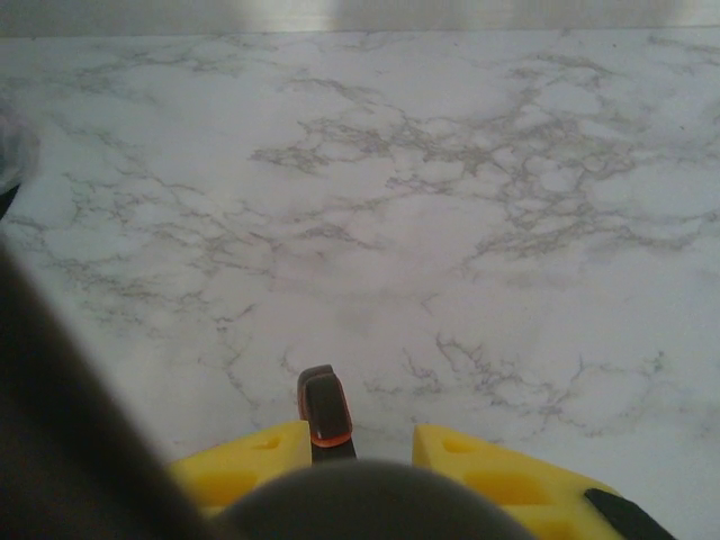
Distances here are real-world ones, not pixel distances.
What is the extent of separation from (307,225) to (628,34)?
1.271 ft

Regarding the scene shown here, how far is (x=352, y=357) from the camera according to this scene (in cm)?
28.8

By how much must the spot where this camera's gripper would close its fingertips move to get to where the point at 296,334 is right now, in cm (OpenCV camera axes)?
(-4.3, 0.5, 20.3)

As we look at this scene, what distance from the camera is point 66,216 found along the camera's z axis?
1.127ft

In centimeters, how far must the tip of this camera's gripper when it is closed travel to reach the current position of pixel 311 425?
6.4

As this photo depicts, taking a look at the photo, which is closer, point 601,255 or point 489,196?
point 601,255

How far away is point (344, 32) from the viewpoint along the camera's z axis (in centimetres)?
44.9

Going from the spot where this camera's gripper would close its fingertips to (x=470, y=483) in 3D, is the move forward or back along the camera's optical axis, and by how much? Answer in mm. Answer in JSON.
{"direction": "back", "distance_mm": 24}

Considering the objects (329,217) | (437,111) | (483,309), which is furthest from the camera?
(437,111)

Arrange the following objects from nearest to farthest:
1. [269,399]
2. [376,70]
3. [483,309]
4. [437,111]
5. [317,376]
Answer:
[317,376] < [269,399] < [483,309] < [437,111] < [376,70]

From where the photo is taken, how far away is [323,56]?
431mm

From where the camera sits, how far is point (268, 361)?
287 mm

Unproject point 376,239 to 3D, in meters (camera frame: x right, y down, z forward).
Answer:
(0.012, -0.026, 0.330)

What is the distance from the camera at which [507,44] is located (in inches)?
17.21

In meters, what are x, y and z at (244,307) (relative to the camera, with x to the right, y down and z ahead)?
(-0.079, 0.023, 0.305)

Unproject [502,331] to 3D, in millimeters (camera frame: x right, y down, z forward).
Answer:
(95, 38, 295)

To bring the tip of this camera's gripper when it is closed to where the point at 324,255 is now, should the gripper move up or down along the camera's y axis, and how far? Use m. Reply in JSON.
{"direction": "up", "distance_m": 0.049}

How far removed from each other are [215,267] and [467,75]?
0.291 meters

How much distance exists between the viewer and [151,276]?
0.318 meters

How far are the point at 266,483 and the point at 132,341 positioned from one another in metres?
0.265

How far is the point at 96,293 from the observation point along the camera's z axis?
0.312 m

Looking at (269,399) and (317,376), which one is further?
(269,399)

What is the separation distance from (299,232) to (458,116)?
180mm

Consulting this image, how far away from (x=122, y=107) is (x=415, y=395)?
1.187 ft

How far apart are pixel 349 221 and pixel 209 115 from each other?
171mm

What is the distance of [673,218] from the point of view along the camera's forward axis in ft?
1.103

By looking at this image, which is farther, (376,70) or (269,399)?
(376,70)
